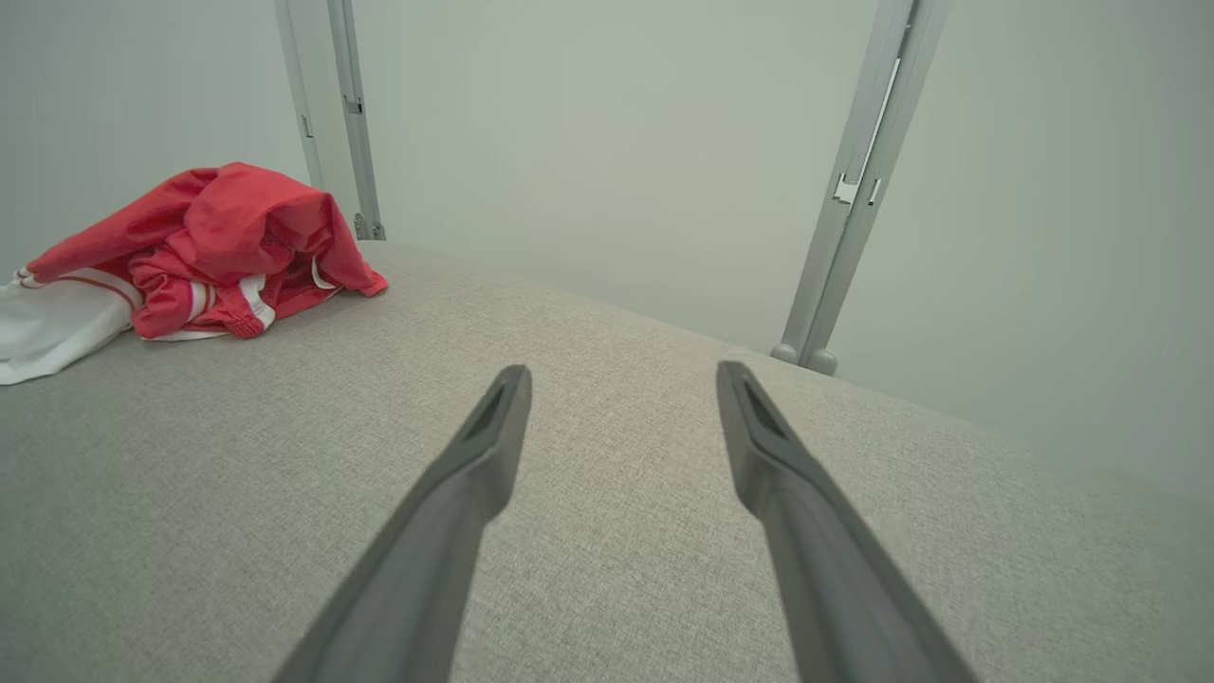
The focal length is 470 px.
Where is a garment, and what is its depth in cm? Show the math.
Location: (209, 247)
Edges: (163, 182), (194, 339)
Apparent size = √((194 - 163)² + (339 - 182)²) = 160 px
Actual size ≈ 12.4 cm
Depth = focal length · actual size / apparent size = 470 · 12.4 / 160 = 36.4 cm
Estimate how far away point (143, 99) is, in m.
0.663
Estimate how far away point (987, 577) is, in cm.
23.8
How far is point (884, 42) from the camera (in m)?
0.522
